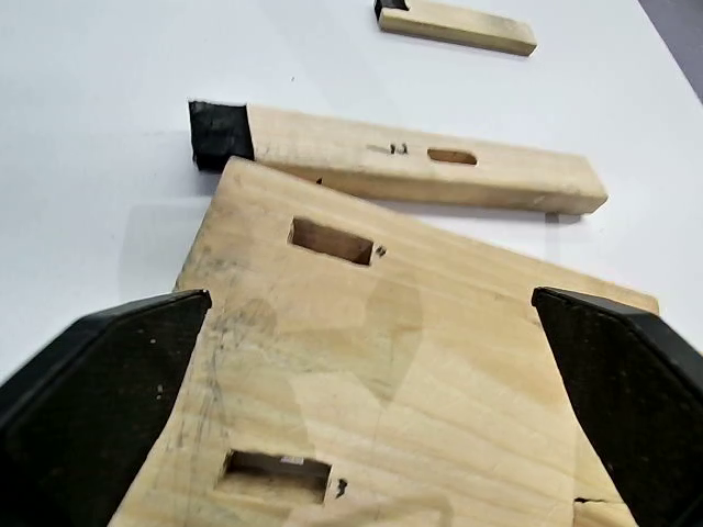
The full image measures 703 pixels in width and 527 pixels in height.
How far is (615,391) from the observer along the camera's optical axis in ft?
0.219

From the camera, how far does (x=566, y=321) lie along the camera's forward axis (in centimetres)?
8.8

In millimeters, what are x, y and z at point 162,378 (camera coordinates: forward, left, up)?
(79, 48, -23)

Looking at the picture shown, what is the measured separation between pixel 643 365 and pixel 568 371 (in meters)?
0.025

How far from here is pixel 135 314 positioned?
0.069m

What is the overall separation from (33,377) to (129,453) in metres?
0.025

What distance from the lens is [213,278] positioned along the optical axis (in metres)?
0.126

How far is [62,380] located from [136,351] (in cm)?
1.3

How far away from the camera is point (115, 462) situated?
0.214 ft

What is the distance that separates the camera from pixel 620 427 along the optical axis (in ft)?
0.219

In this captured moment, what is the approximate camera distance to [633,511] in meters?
0.063

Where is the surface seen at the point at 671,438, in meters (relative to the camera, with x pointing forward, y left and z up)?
(0.061, -0.057, -0.030)

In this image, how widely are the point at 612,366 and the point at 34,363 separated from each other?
0.107m

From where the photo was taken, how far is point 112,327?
2.47 inches

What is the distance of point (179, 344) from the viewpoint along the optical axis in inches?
3.42

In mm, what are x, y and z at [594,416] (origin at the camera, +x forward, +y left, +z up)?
(73, -50, -30)
